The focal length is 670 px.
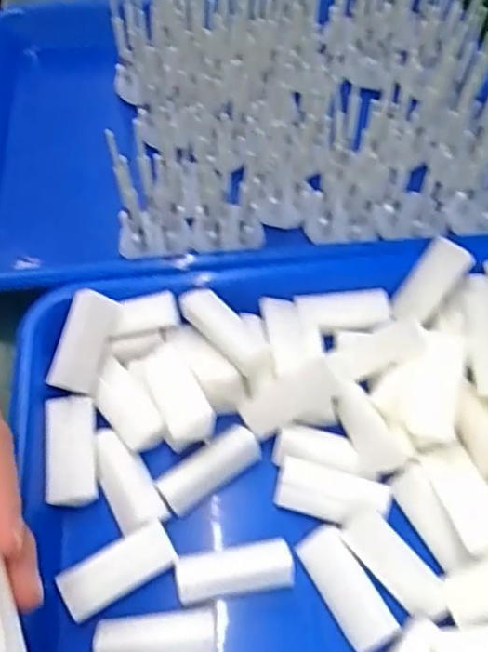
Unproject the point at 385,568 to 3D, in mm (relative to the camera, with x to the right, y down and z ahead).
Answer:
(56, 97, 273)

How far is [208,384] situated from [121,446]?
4.7 centimetres

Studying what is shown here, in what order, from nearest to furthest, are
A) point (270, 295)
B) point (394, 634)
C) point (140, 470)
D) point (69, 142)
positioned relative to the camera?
1. point (394, 634)
2. point (140, 470)
3. point (270, 295)
4. point (69, 142)

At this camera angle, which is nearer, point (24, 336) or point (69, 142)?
point (24, 336)

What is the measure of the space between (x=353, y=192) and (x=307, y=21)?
0.15 m

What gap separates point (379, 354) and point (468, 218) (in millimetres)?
116

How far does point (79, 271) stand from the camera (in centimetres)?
33.9

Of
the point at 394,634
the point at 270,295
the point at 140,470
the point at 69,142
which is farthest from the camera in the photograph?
the point at 69,142

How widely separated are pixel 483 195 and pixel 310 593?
22.4cm

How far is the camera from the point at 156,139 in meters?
0.42

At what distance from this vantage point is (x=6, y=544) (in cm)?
20.0

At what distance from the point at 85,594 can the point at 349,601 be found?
0.337 feet

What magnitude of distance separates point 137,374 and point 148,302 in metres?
0.04

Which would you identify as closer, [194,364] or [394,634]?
[394,634]

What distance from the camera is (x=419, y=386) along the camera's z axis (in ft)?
0.98

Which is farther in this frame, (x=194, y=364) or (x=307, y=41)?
(x=307, y=41)

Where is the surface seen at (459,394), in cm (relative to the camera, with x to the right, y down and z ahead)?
(9.3, 3.0, 29.5)

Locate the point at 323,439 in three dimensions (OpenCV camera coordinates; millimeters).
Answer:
(36, 50, 303)

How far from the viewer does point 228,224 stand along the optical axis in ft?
1.24

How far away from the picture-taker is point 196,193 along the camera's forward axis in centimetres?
38.3

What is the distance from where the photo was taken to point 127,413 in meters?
0.30

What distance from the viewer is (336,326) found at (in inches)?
12.90

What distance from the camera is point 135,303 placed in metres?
0.32
